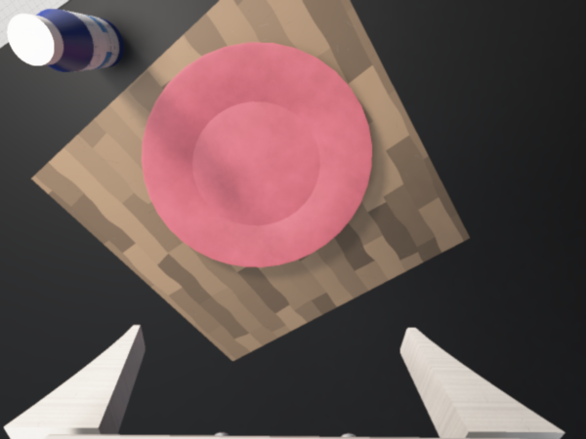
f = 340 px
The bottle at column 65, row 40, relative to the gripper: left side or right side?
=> Left
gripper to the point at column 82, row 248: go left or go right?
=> Left
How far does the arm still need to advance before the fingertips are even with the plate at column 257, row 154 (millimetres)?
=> Roughly 276 mm
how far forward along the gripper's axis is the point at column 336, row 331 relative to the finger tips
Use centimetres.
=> Roughly 27.5 cm
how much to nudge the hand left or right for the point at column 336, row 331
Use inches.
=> Right: 4.9 in
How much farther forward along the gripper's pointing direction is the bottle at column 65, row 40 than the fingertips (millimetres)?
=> Roughly 178 mm
